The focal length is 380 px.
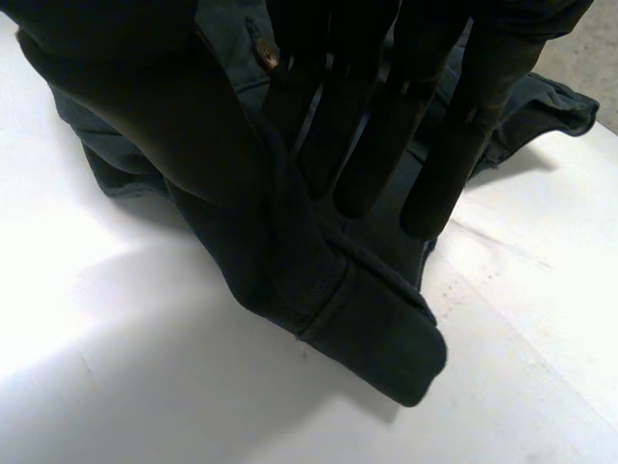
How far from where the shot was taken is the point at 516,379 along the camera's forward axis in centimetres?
16.0

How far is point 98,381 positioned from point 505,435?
5.48 inches

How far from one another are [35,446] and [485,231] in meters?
0.225

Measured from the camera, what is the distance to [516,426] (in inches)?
5.67

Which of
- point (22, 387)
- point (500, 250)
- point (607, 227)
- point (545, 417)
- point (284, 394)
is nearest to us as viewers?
point (22, 387)

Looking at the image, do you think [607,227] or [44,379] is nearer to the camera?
[44,379]

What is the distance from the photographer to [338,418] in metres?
0.122

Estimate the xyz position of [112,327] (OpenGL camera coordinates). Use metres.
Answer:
(-0.060, -0.029, -0.115)

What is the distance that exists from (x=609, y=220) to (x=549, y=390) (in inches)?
8.64

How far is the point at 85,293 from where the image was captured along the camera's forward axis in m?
0.119

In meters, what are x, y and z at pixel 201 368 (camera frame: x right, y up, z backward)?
(-0.033, -0.042, -0.117)

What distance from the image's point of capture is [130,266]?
0.130 meters

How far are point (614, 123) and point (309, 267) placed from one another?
0.661 meters

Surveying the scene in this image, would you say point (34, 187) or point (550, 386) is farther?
point (550, 386)

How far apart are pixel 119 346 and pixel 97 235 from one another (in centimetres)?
4.3

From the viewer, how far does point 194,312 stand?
127 mm

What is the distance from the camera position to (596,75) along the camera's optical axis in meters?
0.553

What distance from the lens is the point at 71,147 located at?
155 millimetres

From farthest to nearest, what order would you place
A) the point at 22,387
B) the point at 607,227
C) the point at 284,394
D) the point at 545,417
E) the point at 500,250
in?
the point at 607,227 → the point at 500,250 → the point at 545,417 → the point at 284,394 → the point at 22,387

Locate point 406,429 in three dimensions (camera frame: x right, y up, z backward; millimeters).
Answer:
(33, -66, -127)

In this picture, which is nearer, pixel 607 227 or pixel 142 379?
pixel 142 379

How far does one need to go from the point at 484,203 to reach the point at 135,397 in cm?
22.7

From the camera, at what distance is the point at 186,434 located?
10.4 centimetres
